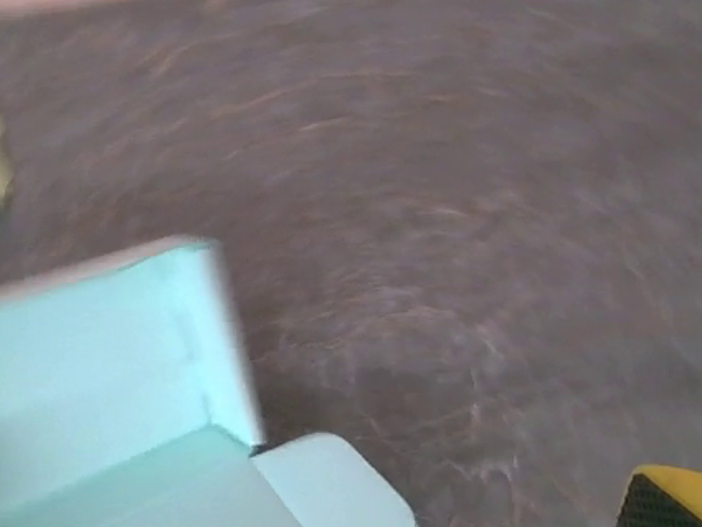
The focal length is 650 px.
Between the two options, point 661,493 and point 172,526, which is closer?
point 661,493

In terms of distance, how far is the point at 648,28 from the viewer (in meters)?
0.430

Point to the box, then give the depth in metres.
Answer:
(75, 422), 0.287 metres

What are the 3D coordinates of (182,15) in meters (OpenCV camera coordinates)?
(-0.138, -0.202, 0.512)

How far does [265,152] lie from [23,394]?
23.1 centimetres

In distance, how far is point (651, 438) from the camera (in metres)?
0.332

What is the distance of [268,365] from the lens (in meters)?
0.379

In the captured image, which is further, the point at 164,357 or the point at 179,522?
the point at 164,357

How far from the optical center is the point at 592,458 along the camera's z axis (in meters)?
0.332

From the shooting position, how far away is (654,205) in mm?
380

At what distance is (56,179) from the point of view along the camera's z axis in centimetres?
46.4

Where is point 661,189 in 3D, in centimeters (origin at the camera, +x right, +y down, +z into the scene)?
(17.7, -4.3, 38.4)

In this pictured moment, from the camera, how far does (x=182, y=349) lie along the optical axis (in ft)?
1.029

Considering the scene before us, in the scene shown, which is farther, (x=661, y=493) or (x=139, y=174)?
(x=139, y=174)

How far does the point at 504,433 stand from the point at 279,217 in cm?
18.8

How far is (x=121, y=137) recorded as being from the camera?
469mm

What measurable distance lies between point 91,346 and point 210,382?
0.063 metres

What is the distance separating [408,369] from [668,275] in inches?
5.86
